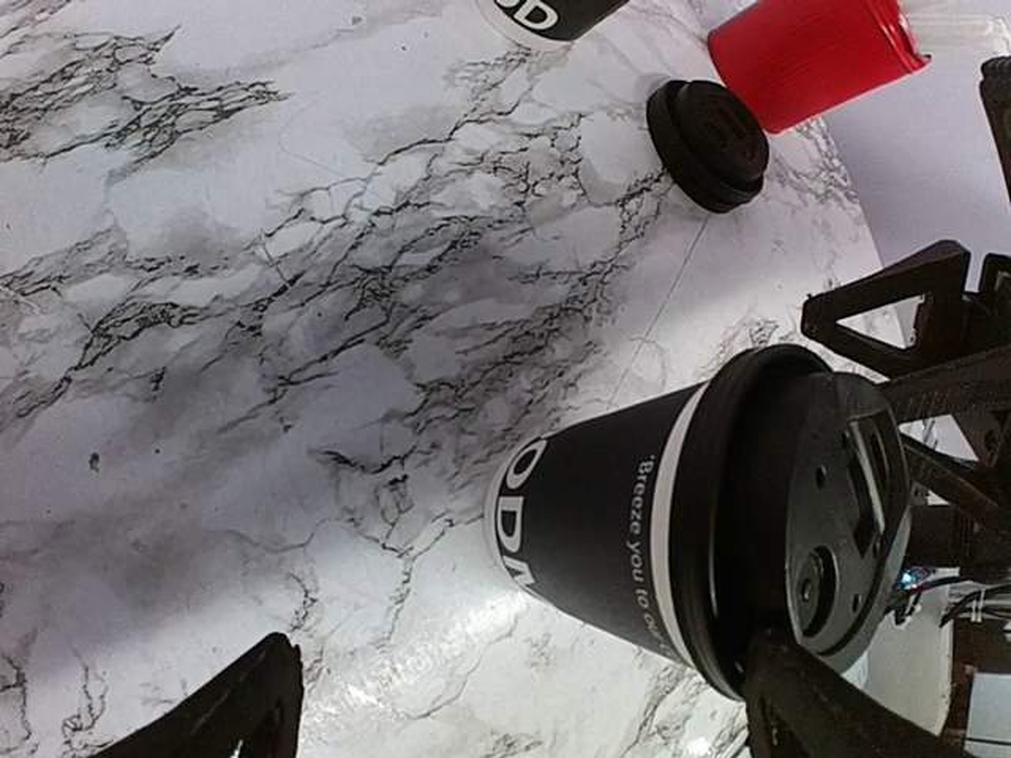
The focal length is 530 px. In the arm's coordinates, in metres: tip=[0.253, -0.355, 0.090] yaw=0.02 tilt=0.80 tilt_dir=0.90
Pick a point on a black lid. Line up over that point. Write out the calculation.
Black lid: at (711, 142)
Spot straight below the gripper: (380, 586)
Gap right in the image ≈ 0.172 m
Gap up in the image ≈ 0.215 m
Image right, in the arm's axes = (cos(yaw), sin(yaw)) = (cos(0.02), sin(0.02)) = (1.000, 0.020)
Image up, in the arm's axes = (-sin(yaw), cos(yaw)) = (-0.020, 1.000)
Move = gap right · image right + gap up · image up = 0.172 · (1.000, 0.020) + 0.215 · (-0.020, 1.000) = (0.168, 0.218) m
Goal = tip + move = (0.253, -0.355) + (0.168, 0.218) = (0.421, -0.137) m
Distance to move = √(0.168² + 0.218²) = 0.275 m
Lined up before the move (within 0.02 m)? 0.275 ≥ 0.02, so no
